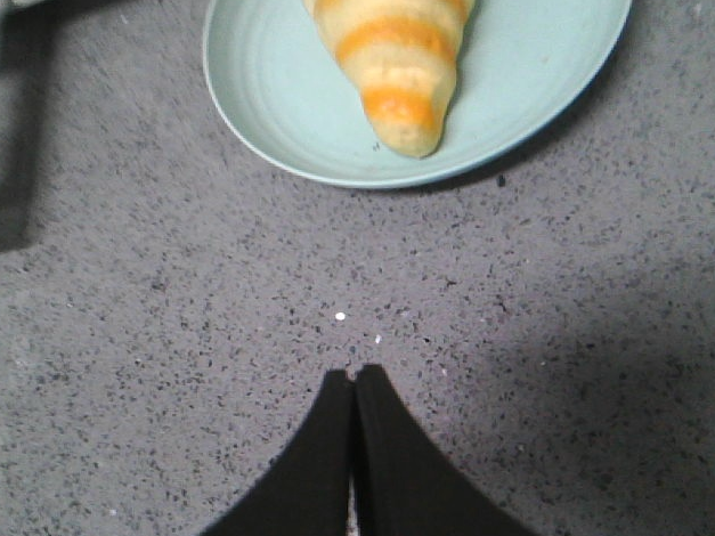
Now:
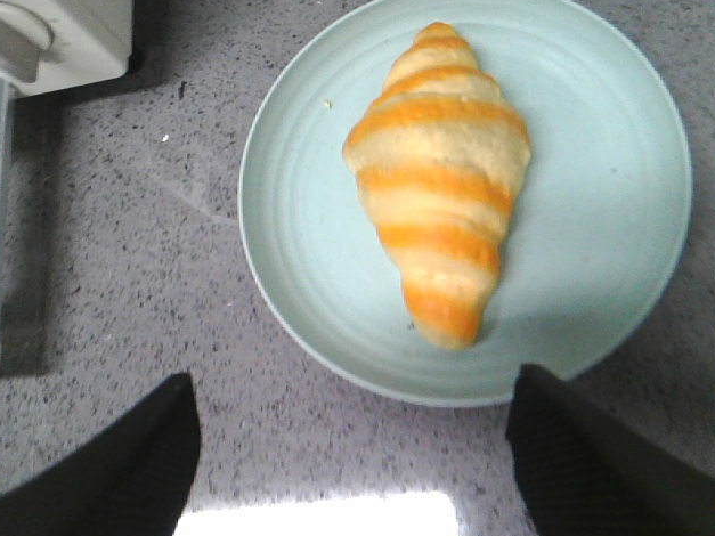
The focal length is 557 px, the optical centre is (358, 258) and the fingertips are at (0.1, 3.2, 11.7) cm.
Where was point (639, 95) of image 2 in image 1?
out of view
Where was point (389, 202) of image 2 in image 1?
[341, 14]
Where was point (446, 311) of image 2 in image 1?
[403, 106]
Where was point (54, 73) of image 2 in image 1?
out of view
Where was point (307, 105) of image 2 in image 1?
out of view
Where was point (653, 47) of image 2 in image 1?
out of view
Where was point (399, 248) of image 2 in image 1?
[353, 53]
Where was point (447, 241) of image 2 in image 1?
[397, 30]
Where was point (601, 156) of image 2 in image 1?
out of view
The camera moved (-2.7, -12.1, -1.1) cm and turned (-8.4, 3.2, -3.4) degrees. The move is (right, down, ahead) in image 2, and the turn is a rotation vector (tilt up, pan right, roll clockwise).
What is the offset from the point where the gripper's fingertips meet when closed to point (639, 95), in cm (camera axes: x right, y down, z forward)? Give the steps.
Match in image 1: out of view, so can't triangulate
Estimated depth: about 25.1 cm
Right of the camera: about 12.5 cm
Down from the camera: about -7.3 cm
Offset = (right, down, depth) - fingertips = (12.5, -7.3, 25.1) - (0.1, 3.2, 11.7) = (12.4, -10.5, 13.4) cm
Between the fingers? no
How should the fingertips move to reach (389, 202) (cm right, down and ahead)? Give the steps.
Match in image 1: (341, 14)
Lens distortion: small
Corrected for the turn = (341, 14) rotated by (8.4, -3.2, 3.4) degrees = (325, -93)
Shift in y = -93 - 202 = -295 px
Pixels from centre = -93 - 258 = -351 px
Depth = (focal length * move down - pixels from centre * move ahead) / shift = (557 * (-12.1) - (-351) * (-1.1)) / (-295) = (-6739.7 - 386.1) / (-295) = -7125.8 / (-295) = 24.2 cm
Right of the camera = (x - centre x) * depth / focal length = (389 - 358) * 24.2 / 557 = 1.3 cm
Down from the camera = (y - centre y) * depth / focal length = (202 - 258) * 24.2 / 557 = -2.4 cm
Offset = (right, down, depth) - fingertips = (1.3, -2.4, 24.2) - (0.1, 3.2, 11.7) = (1.2, -5.6, 12.5) cm
Between the fingers? no
